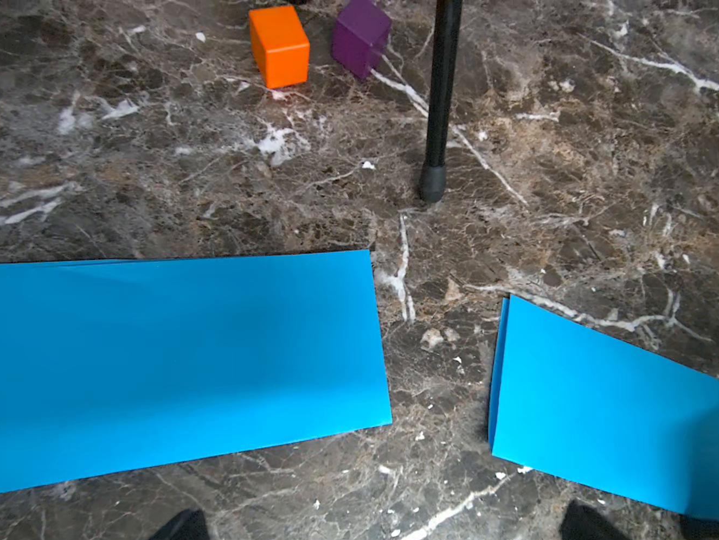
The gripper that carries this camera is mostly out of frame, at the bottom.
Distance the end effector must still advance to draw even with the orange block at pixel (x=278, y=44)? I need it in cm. 21.3 cm
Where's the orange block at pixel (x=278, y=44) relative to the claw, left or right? Left
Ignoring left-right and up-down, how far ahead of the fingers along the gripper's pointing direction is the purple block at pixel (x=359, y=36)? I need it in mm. 235 mm
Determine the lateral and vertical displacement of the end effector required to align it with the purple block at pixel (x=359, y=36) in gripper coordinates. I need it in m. 0.013 m to the left; 0.135 m up
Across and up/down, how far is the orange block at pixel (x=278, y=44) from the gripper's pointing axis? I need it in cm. 6.2 cm to the left; 12.7 cm up
